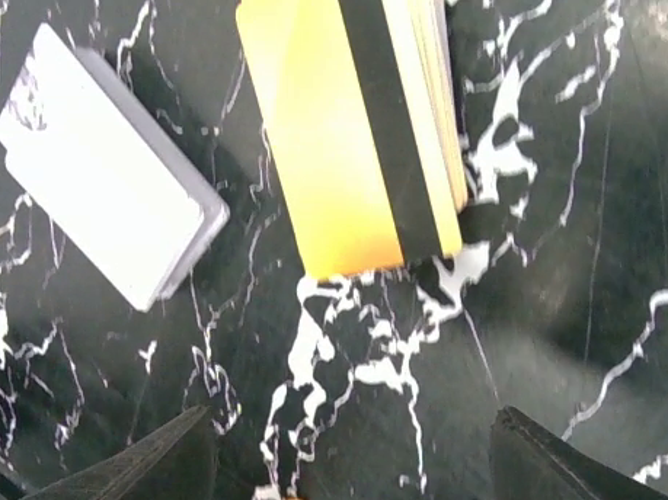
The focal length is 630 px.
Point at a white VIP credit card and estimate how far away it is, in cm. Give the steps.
Location: (102, 170)
Endpoints: (19, 75), (190, 266)
Span in pixels = √((190 - 19)² + (266 - 75)²) = 256 px
Physical span ≈ 9.6 cm
Distance from the camera = focal length · physical span / span in pixels = 630 · 9.6 / 256 = 23.6 cm
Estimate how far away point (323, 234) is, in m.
0.20
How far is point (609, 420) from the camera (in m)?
0.20
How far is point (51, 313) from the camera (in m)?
0.30
